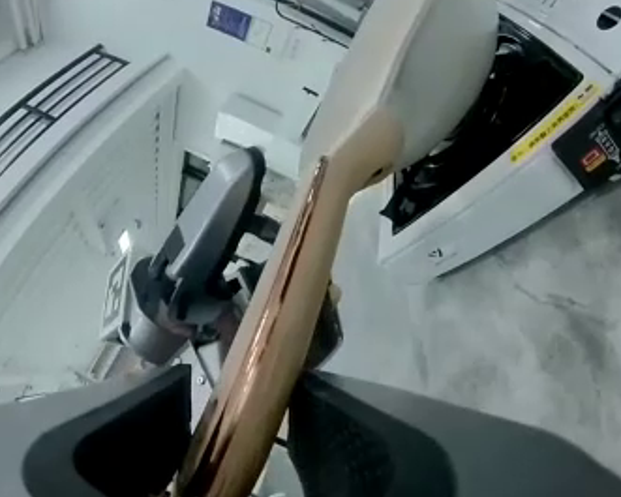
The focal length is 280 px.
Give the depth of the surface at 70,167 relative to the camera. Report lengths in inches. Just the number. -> 65.6
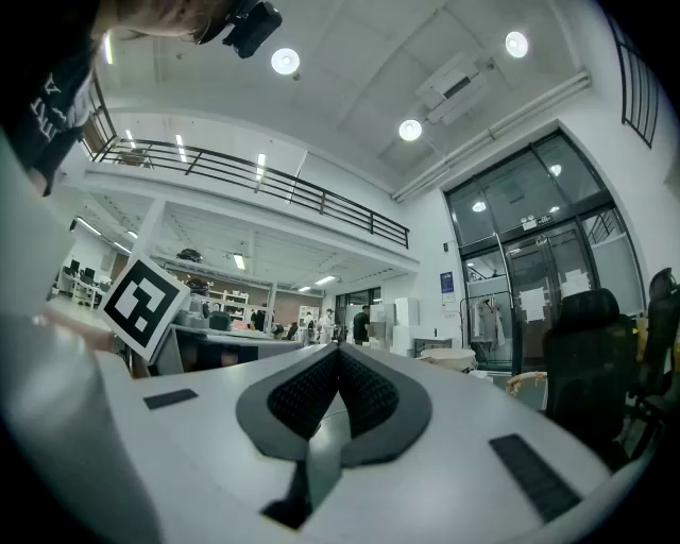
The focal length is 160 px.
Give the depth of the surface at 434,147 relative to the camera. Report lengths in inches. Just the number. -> 121.4
